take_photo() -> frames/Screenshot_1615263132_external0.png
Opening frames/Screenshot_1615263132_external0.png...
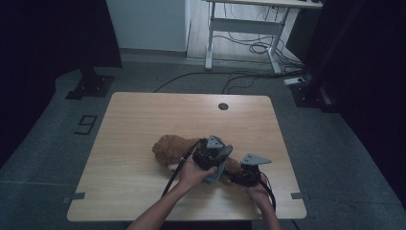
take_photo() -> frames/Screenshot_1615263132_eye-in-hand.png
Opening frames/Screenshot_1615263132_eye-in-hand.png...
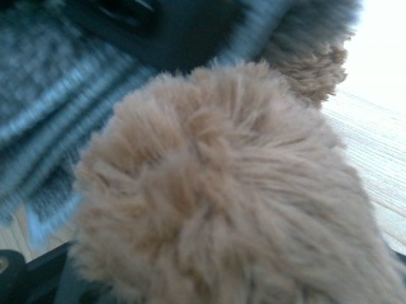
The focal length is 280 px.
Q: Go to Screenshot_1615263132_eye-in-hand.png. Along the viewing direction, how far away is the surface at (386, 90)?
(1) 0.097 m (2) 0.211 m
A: (2)
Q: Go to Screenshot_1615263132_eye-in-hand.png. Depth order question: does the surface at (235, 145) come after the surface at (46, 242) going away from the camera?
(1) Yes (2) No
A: (2)
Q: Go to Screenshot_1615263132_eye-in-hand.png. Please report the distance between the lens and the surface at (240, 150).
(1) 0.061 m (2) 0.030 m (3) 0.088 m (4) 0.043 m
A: (1)
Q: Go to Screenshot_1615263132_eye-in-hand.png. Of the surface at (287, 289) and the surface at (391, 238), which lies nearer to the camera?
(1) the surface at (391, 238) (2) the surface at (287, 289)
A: (2)
